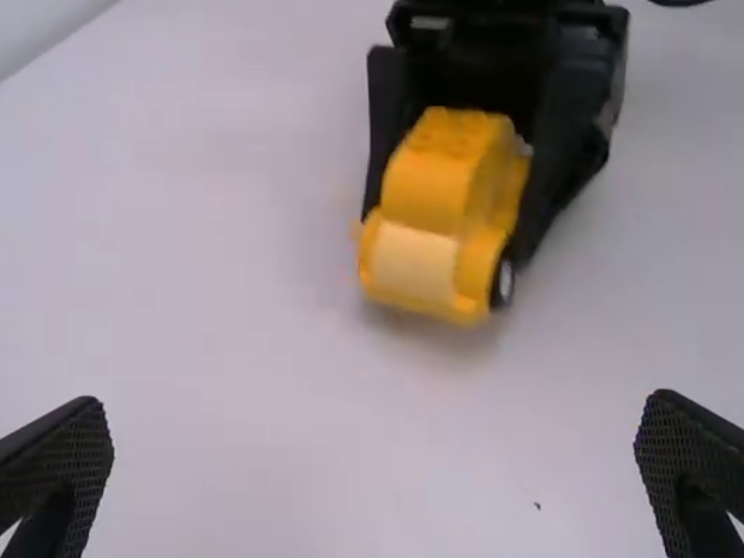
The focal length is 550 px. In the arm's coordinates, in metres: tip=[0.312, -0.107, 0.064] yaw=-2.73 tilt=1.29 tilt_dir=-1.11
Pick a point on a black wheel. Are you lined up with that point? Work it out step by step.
Black wheel: pixel (504, 281)
Where the gripper would land, going straight down: below the image
Gap right in the image ≈ 0.039 m
Gap up in the image ≈ 0.093 m
Image right, in the arm's axes = (cos(yaw), sin(yaw)) = (cos(-2.73), sin(-2.73)) = (-0.916, -0.400)
Image up, in the arm's axes = (-sin(yaw), cos(yaw)) = (0.400, -0.916)
Move = gap right × image right + gap up × image up = 0.039 × (-0.916, -0.400) + 0.093 × (0.400, -0.916) = (0.001, -0.101) m
New position = tip + move = (0.312, -0.107) + (0.001, -0.101) = (0.313, -0.208) m
Length of the move = √(0.001² + (-0.101)²) = 0.101 m
Lined up (within 0.02 m)? 0.101 ≥ 0.02, so no
